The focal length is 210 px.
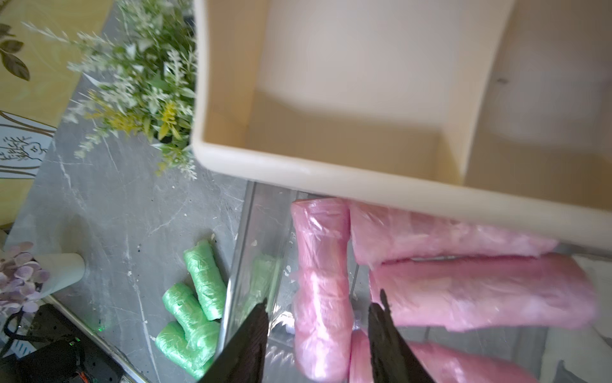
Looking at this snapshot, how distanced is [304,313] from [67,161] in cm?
55.4

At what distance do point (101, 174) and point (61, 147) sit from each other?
0.351ft

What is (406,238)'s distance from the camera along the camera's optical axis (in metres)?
0.110

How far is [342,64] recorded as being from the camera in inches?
3.47

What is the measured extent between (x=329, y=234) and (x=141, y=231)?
1.314 ft

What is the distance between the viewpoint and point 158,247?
367 mm

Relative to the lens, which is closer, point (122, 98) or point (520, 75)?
point (520, 75)

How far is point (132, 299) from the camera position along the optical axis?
1.220 feet

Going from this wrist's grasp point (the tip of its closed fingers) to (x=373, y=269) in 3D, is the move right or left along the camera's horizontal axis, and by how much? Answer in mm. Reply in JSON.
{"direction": "right", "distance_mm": 33}

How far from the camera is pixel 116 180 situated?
0.386m

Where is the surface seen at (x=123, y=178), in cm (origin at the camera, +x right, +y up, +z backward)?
(-33.9, 2.3, -38.4)

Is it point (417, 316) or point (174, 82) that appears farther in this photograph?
point (174, 82)

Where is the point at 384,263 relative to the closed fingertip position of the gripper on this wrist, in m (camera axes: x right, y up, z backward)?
(0.039, 0.014, -0.024)

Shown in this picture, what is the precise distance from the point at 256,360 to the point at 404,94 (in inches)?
4.40

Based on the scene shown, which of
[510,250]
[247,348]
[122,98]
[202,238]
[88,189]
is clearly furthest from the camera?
[88,189]

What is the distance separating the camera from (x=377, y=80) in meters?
0.086

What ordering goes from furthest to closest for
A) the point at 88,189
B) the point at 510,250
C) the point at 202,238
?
the point at 88,189, the point at 202,238, the point at 510,250

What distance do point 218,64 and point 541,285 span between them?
169mm

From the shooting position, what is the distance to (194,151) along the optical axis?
75 mm

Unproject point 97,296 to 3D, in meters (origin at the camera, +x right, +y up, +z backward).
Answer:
(-0.384, -0.172, -0.383)

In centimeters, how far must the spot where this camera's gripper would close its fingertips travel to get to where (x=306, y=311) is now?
2.9

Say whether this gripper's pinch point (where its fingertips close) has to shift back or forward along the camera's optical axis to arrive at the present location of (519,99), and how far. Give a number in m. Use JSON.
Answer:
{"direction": "back", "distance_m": 0.018}

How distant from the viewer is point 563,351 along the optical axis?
26.0cm

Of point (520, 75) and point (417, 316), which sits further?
point (417, 316)

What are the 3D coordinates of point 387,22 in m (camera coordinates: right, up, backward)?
(0.029, 0.062, -0.084)

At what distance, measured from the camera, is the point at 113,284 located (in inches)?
14.92

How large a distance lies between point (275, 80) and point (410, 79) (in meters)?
0.055
